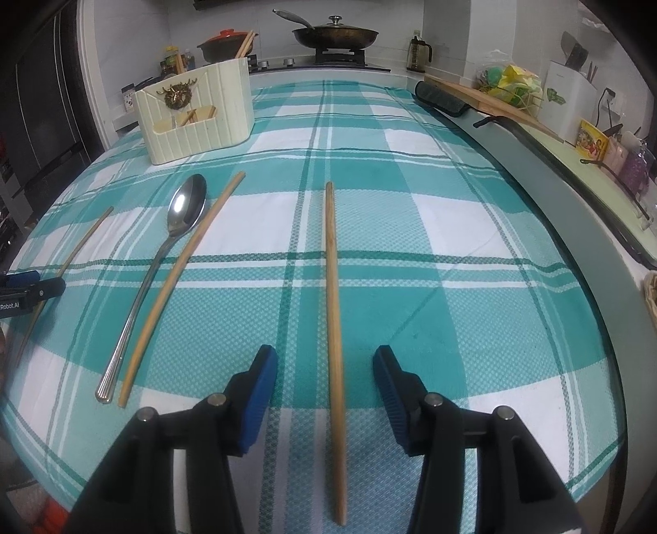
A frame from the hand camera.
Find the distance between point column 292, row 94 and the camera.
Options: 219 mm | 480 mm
480 mm
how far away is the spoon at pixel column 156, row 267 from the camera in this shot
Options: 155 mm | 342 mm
155 mm
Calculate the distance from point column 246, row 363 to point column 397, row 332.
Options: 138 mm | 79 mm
79 mm
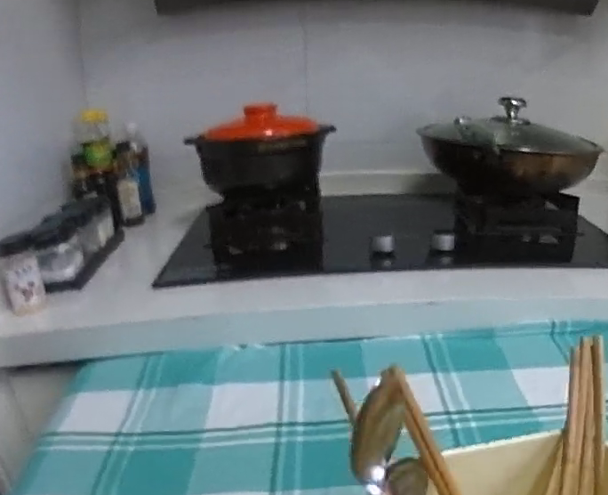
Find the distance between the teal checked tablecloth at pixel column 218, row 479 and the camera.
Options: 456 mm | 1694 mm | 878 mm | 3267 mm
456 mm
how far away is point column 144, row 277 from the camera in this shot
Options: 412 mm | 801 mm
801 mm
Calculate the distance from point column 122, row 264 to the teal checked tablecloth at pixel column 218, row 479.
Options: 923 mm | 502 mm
502 mm
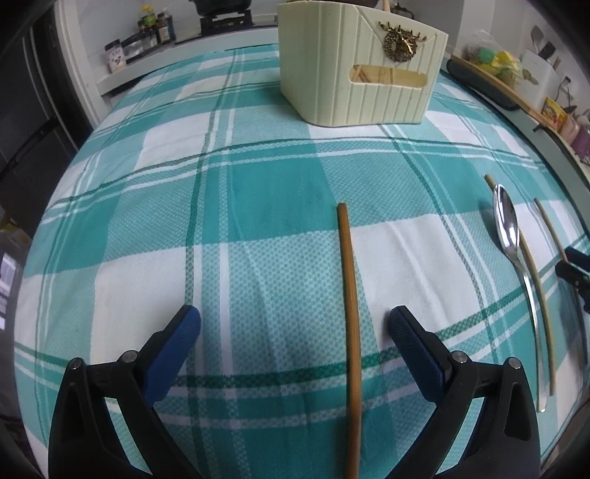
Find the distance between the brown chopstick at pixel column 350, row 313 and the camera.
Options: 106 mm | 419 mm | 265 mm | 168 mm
106 mm
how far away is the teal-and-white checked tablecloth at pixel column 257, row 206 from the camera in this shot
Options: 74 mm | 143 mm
143 mm
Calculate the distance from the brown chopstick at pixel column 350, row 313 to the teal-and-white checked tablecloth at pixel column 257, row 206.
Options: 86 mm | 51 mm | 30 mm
86 mm
